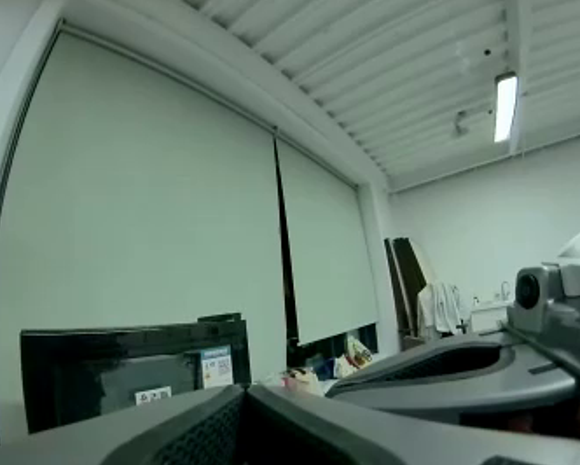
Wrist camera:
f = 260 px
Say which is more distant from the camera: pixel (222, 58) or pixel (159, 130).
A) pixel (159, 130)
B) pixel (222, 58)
B) pixel (222, 58)
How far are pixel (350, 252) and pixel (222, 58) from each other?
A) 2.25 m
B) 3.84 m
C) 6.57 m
A) 2.25 m
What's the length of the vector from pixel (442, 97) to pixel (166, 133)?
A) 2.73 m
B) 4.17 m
A) 2.73 m
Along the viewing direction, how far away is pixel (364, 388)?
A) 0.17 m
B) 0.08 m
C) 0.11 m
C) 0.11 m
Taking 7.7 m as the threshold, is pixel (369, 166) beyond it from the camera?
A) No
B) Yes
A) No
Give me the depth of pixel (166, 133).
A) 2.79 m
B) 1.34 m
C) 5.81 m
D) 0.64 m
B) 1.34 m
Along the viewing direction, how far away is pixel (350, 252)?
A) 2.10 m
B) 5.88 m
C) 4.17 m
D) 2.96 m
D) 2.96 m
